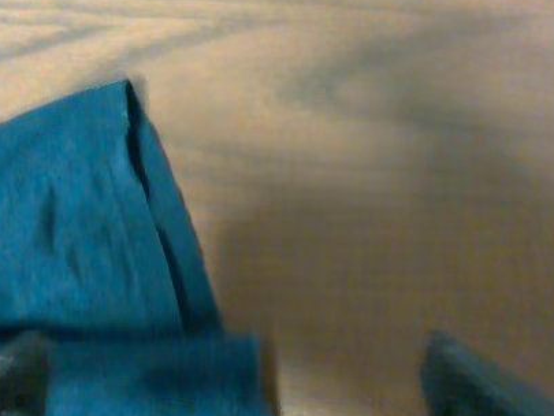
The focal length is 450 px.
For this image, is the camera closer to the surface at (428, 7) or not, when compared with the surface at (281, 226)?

no

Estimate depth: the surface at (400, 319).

From where the picture was taken, the surface at (400, 319) is about 0.166 meters away.

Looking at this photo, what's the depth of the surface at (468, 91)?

In camera coordinates, the surface at (468, 91) has a depth of 0.197 meters.

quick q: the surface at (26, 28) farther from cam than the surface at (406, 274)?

yes

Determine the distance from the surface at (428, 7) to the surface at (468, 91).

Straight-line distance, the surface at (428, 7) to the surface at (468, 91): 0.048 meters.

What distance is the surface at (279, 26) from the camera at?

Along the camera's viewing axis, the surface at (279, 26) is 0.215 meters out.

